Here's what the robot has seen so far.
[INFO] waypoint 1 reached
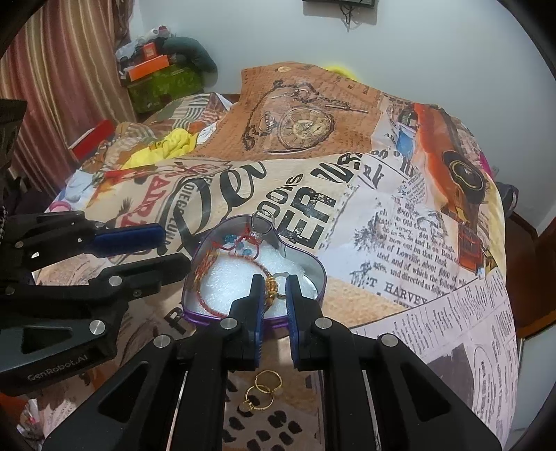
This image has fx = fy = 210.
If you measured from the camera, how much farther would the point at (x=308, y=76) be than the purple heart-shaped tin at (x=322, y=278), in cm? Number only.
31.3

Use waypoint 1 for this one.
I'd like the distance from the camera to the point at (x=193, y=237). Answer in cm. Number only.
22.0

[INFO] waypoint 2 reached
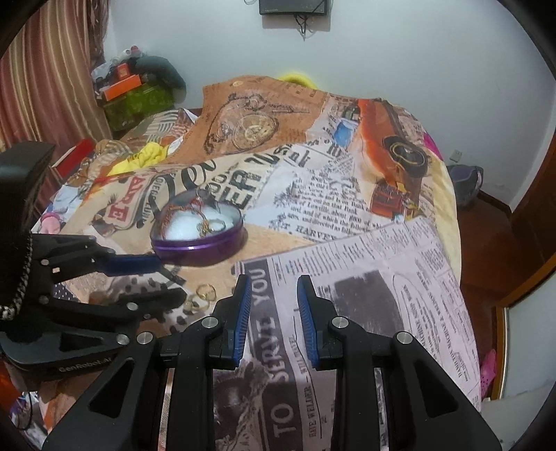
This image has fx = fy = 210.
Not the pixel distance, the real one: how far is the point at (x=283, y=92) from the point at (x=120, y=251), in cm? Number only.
65.5

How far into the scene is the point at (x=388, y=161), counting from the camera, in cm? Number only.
48.6

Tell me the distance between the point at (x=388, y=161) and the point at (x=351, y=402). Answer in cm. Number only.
57.7

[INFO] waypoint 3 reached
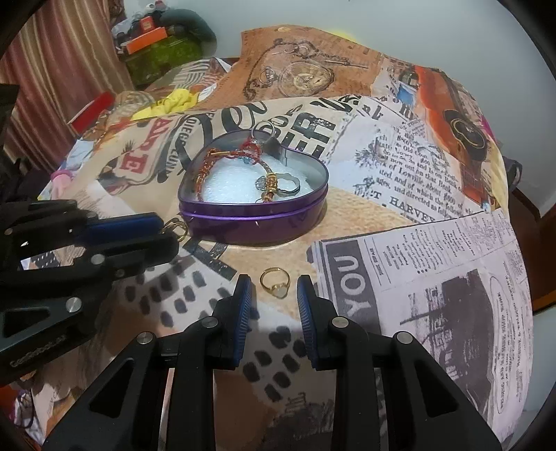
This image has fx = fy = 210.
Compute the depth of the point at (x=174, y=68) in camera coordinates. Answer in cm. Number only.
81.8

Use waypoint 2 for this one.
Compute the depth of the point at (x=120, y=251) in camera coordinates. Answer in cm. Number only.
22.6

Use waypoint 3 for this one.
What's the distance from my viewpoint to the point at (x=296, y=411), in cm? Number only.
8.1

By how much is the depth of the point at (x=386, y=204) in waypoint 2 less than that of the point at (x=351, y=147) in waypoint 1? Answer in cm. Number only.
8.2

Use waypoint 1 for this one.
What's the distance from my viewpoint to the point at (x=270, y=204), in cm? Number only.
22.2

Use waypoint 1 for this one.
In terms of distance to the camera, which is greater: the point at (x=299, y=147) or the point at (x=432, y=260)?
point at (x=299, y=147)

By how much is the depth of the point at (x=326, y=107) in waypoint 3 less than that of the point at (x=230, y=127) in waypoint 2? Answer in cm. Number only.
32.2

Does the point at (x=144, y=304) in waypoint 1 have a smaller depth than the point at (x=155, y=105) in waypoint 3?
yes

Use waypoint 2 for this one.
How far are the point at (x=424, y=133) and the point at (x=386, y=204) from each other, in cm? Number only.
50.4

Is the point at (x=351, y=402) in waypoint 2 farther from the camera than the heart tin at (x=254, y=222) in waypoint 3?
no

